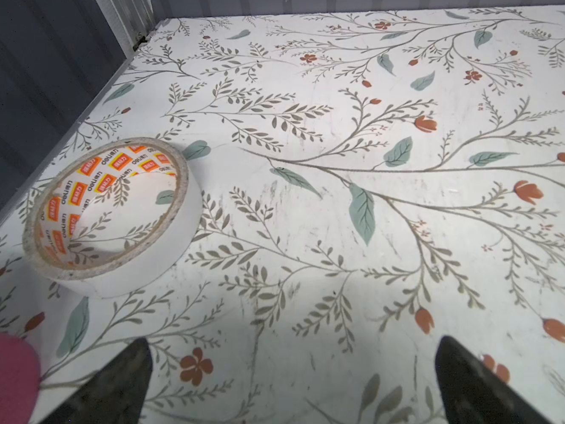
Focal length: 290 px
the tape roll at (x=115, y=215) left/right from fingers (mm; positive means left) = 113
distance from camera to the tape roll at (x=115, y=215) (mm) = 185
